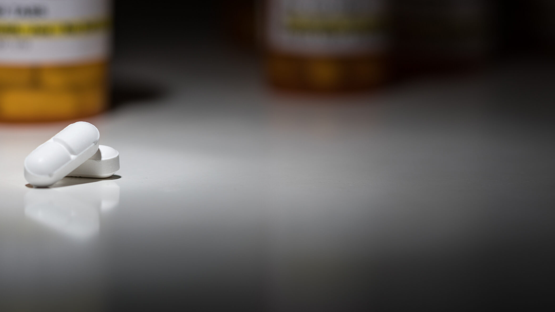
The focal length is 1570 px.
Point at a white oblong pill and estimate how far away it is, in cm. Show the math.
Location: (61, 154)
Endpoints: (26, 179), (96, 128)
Apparent size = √((96 − 26)² + (179 − 128)²) = 87 px
True size ≈ 1.5 cm
Depth = focal length × true size / apparent size = 1570 × 1.5 / 87 = 27.1 cm
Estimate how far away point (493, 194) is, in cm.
26.9
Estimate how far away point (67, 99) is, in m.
0.311
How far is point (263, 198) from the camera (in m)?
0.265
